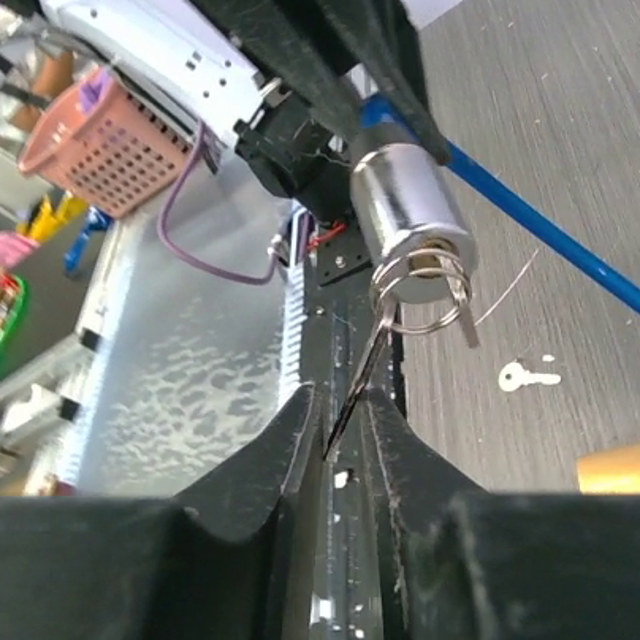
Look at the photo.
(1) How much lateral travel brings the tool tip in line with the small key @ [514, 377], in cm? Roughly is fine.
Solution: 12 centimeters right.
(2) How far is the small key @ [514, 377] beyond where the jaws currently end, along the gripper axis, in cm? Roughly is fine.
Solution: 17 centimeters.
